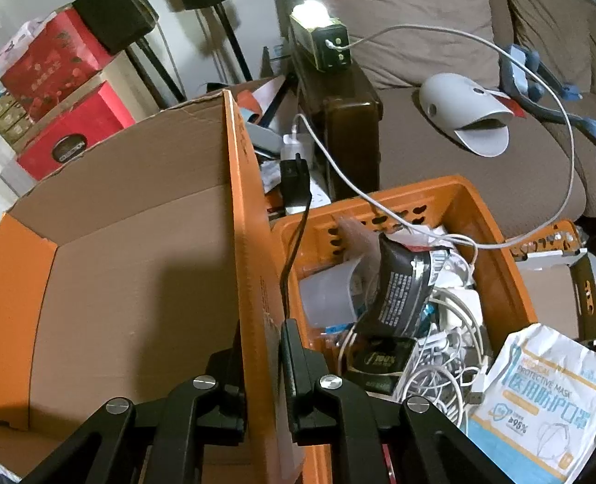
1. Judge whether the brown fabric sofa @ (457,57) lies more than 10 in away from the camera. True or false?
True.
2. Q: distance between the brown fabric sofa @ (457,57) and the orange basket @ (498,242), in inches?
24.6 in.
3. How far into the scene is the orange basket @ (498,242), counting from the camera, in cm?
24.2 cm.
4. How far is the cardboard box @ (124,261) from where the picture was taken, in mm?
236 mm.
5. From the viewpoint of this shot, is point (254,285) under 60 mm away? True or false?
False.
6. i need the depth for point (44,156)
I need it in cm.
49.2 cm.
